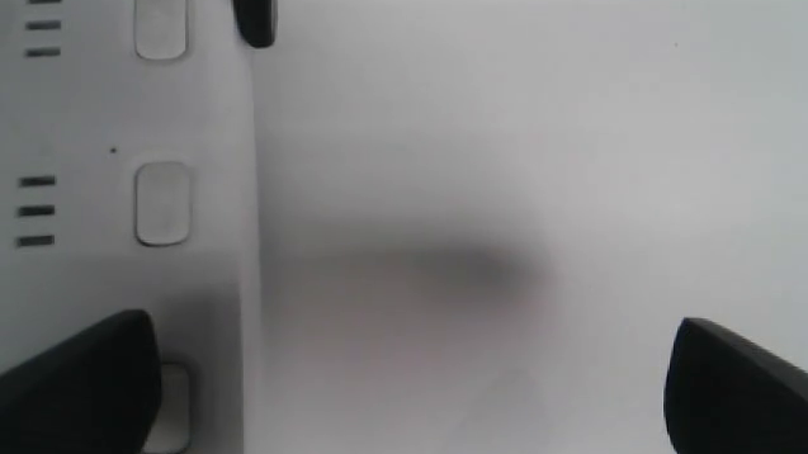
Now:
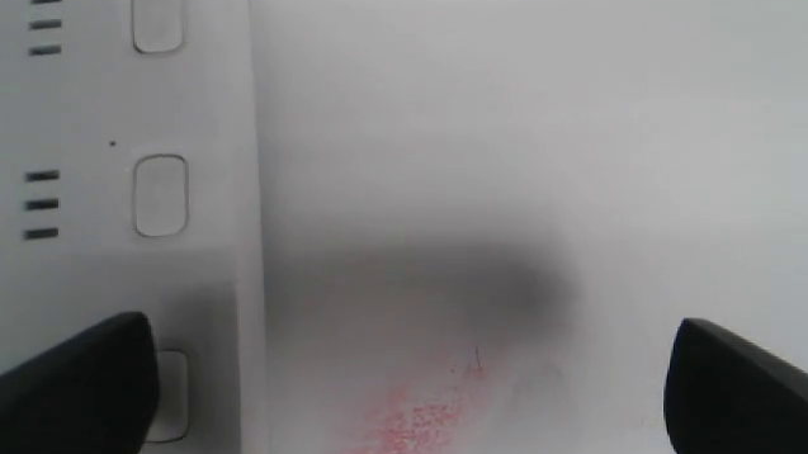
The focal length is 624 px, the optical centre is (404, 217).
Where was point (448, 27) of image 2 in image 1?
[472, 179]
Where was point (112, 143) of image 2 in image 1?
moved
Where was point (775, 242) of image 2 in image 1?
hidden
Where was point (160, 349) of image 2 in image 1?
moved
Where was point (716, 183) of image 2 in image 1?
hidden
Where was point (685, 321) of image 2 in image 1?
on the gripper
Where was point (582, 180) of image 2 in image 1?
[611, 351]
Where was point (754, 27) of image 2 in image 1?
[782, 192]
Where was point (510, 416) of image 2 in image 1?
out of view
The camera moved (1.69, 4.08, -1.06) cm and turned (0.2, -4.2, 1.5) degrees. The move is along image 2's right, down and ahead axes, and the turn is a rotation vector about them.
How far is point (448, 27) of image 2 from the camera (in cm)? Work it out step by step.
Same point in image 1: (472, 179)
Lens distortion: small
With the camera's turn undone = (472, 179) rotated by (-0.2, 4.2, -1.5) degrees = (518, 178)
Shift in y = 178 - 27 = 151 px
Pixels from centre = 178 - 217 = -39 px
Depth = (focal length * move down - pixels from centre * move ahead) / shift = (624 * 4.08 - (-39) * (-1.06)) / 151 = (2545.92 - 41.34) / 151 = 2504.58 / 151 = 16.6 cm
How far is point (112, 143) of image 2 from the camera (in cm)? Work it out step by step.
Same point in image 1: it moved, so can't triangulate
Depth: about 13.4 cm
